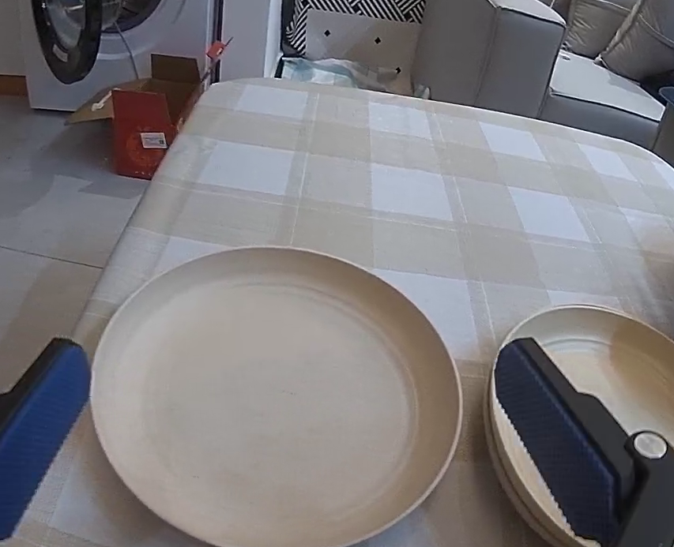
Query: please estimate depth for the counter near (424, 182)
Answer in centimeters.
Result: Close to 45.8 cm.
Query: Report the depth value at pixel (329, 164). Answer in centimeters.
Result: It's 45.5 cm away.
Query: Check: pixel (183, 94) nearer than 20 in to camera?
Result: no
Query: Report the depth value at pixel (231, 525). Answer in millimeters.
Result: Somewhere near 202 mm.
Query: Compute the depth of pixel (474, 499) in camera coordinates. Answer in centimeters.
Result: The camera is 23.9 cm from pixel (474, 499).
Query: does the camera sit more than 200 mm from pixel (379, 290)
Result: yes
